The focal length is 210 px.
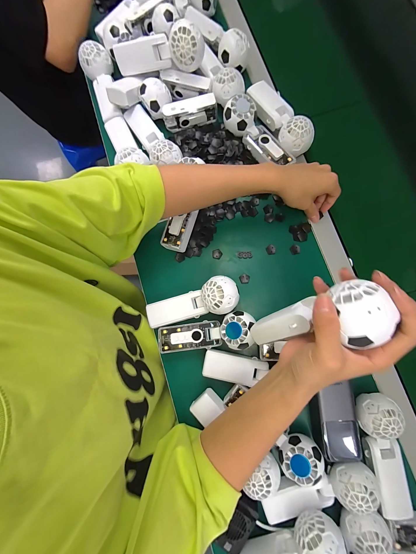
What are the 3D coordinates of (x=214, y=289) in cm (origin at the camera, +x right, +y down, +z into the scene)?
(1.2, 2.3, 33.6)

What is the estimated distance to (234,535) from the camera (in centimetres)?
27.6

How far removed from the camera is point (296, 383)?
7.99 inches

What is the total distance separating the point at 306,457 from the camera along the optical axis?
0.914 feet

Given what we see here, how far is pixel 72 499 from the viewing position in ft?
0.535

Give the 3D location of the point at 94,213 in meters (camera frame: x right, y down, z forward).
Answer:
(-0.139, -0.075, 0.283)

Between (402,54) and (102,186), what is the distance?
0.851 m

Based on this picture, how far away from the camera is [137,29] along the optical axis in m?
0.511

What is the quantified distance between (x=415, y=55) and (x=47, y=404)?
3.351ft

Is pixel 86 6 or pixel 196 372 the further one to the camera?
pixel 86 6

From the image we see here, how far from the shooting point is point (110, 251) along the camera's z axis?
0.350m

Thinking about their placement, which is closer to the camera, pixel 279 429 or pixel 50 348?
pixel 50 348

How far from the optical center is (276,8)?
0.570 meters

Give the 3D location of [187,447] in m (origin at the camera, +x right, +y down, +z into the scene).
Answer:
(-0.027, 0.241, 0.283)

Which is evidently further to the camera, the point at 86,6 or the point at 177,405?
the point at 86,6

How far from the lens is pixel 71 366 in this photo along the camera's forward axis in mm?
205

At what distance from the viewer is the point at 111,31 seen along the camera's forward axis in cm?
49.1

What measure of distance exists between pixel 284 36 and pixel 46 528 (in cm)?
100.9

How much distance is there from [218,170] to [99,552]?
43.8cm

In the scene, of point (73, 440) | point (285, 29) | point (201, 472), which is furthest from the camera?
point (285, 29)

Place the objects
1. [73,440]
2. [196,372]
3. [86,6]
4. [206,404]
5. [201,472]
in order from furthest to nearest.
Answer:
[86,6], [196,372], [206,404], [201,472], [73,440]

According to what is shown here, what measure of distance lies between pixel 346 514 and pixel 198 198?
53.1 cm

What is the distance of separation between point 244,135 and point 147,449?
563mm
